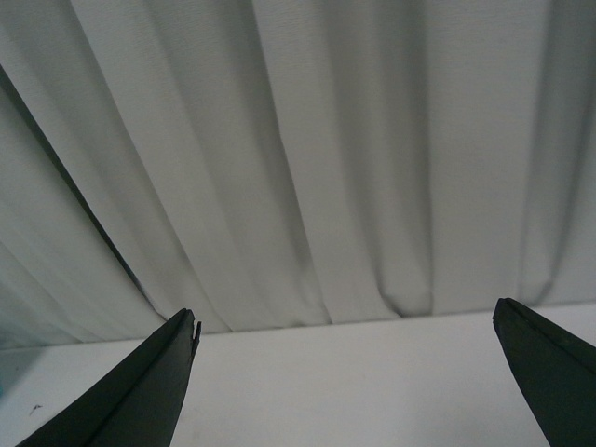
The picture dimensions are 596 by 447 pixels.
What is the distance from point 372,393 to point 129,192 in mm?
344

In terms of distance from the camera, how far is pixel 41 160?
39.0cm

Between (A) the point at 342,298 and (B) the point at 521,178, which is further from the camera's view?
(A) the point at 342,298

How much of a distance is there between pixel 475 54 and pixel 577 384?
10.90 inches

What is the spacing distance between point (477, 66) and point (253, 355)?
402mm

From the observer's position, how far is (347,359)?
442 mm

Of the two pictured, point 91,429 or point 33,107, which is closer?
point 91,429

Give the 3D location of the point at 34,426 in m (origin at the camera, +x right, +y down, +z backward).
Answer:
(-0.344, 0.259, -0.480)

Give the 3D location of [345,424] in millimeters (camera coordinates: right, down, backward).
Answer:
(49, 202, -379)

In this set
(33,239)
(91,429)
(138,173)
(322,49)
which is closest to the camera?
(91,429)

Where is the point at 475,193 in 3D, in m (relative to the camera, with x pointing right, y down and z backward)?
(0.170, -0.033, -0.355)

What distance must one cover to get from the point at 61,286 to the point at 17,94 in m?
0.272

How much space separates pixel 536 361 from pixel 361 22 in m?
0.277

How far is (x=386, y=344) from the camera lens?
1.467 feet

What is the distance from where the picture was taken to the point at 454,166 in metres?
0.339

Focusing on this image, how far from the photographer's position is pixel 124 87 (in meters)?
0.316

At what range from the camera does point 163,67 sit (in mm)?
304

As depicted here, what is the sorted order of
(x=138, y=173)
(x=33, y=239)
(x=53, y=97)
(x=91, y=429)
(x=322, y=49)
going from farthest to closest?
(x=33, y=239), (x=138, y=173), (x=53, y=97), (x=322, y=49), (x=91, y=429)

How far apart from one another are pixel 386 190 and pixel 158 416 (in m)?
0.333

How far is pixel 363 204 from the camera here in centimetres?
38.3

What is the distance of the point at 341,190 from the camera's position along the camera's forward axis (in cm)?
36.3

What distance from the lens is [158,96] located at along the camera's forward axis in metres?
0.318

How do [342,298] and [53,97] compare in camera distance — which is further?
[342,298]
